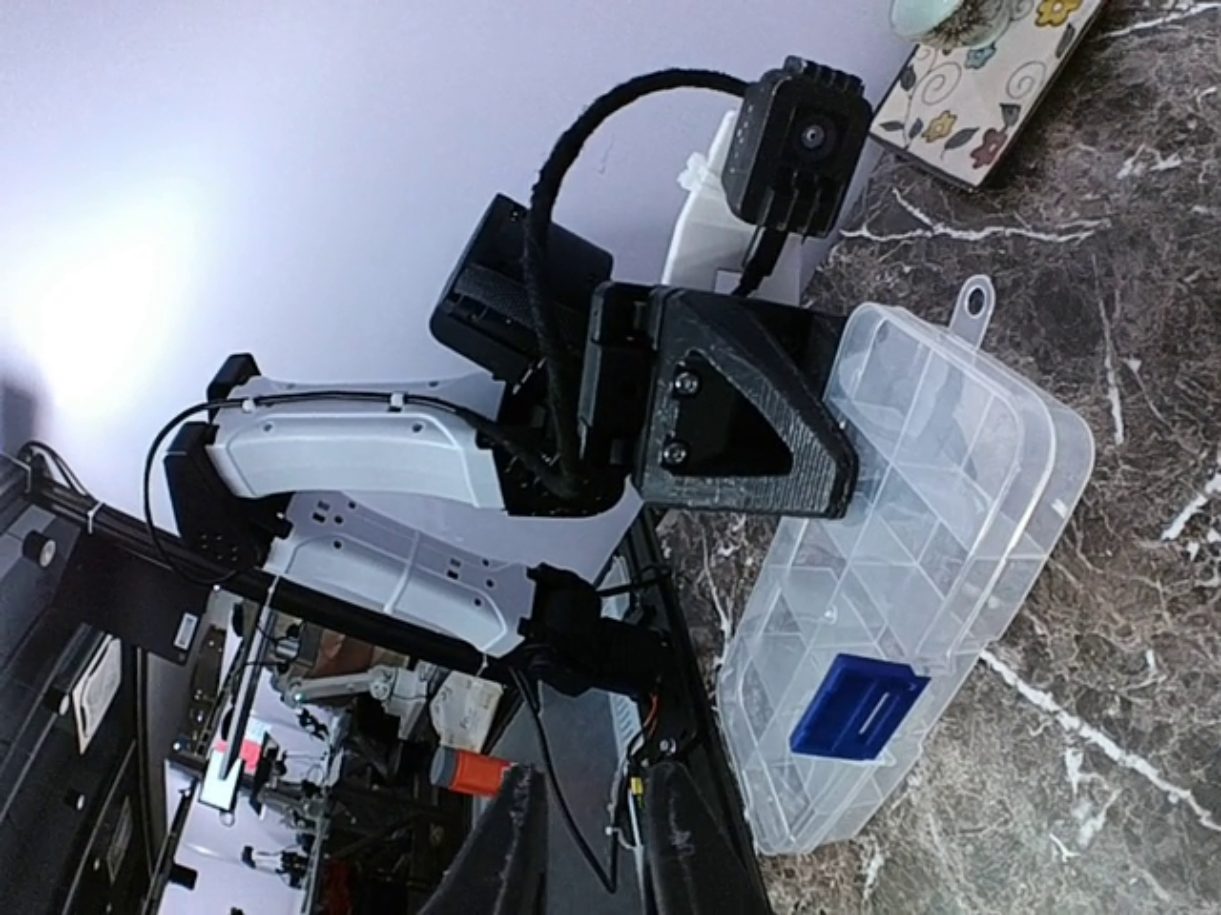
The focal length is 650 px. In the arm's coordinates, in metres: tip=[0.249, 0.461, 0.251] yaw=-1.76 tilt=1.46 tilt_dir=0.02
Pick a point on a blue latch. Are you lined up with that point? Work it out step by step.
Blue latch: at (867, 696)
Where the gripper would land if lowered straight down: (1134, 823)
Gap right in the image ≈ 0.024 m (measured in the arm's xy plane; from this camera angle, the point appears left of the landing spot)
Gap up in the image ≈ 0.015 m
Image right, in the arm's axes = (cos(yaw), sin(yaw)) = (cos(-1.76), sin(-1.76)) = (-0.188, -0.982)
Image up, in the arm's axes = (-sin(yaw), cos(yaw)) = (0.982, -0.188)
Move = gap right × image right + gap up × image up = 0.024 × (-0.188, -0.982) + 0.015 × (0.982, -0.188) = (0.010, -0.026) m
Goal = tip + move = (0.249, 0.461) + (0.010, -0.026) = (0.259, 0.435) m
Length of the move = √(0.010² + (-0.026)²) = 0.028 m
Lined up (within 0.02 m)? 0.028 ≥ 0.02, so no
